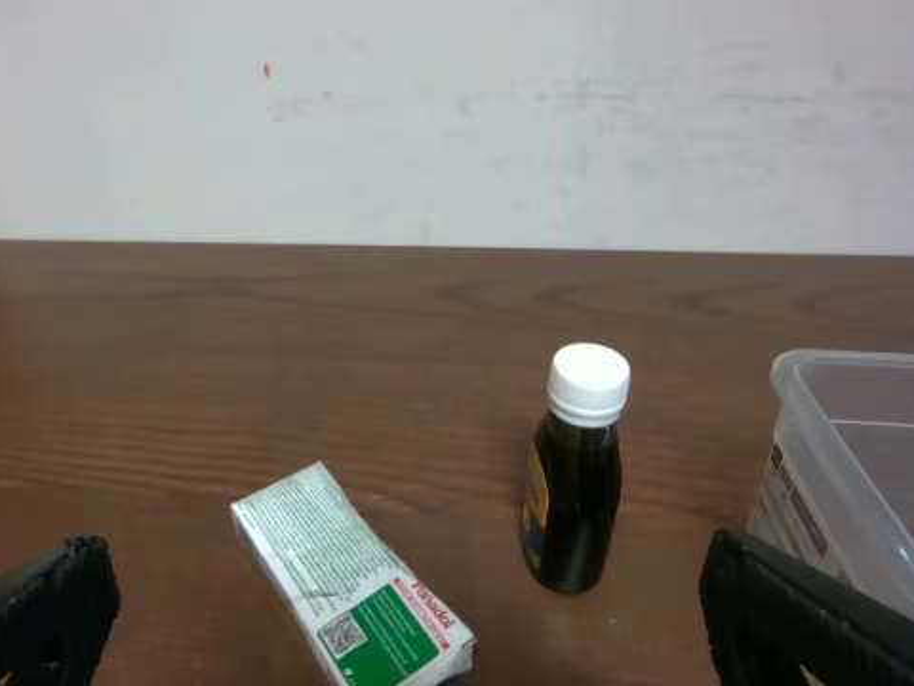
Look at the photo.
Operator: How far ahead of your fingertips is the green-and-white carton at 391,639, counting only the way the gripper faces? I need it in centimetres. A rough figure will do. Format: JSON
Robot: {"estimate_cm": 9}
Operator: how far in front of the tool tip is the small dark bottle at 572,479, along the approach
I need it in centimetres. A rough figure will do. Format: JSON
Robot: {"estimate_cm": 13}
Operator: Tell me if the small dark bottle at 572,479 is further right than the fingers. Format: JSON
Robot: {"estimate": true}
